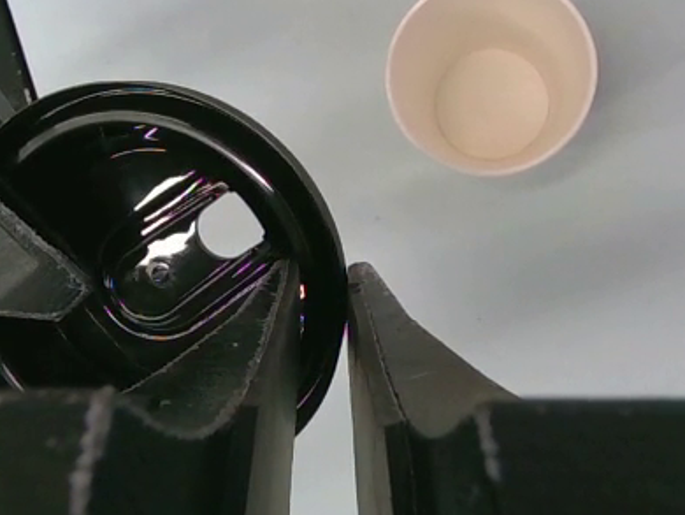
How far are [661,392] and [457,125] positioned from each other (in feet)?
0.573

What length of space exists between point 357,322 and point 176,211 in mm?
70

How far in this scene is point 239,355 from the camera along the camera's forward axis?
0.306ft

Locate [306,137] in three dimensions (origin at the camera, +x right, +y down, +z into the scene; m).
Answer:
(-0.021, -0.071, 0.400)

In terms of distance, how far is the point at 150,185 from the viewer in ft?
0.518

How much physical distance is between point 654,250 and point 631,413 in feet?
1.165

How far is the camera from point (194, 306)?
0.168 metres

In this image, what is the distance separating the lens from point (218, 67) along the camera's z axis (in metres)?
0.411

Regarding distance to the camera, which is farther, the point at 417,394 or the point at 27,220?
the point at 27,220

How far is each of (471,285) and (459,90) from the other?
0.354 feet

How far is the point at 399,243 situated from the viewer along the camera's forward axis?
1.279 ft

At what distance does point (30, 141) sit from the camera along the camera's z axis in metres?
0.144

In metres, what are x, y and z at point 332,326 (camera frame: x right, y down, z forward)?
(-0.002, 0.014, 0.149)

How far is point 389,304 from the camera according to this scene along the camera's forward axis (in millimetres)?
116

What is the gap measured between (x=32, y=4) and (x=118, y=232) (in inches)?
14.09

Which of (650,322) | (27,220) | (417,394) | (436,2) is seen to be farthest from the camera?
(650,322)

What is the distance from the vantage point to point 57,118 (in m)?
0.141

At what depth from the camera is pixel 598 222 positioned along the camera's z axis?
0.364 m

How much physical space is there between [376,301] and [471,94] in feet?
0.929

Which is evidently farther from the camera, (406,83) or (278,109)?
(278,109)

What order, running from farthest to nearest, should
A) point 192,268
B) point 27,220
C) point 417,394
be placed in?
point 192,268
point 27,220
point 417,394

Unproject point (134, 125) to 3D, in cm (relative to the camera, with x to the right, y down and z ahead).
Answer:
(-4.4, -2.8, 14.2)

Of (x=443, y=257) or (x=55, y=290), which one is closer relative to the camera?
(x=55, y=290)
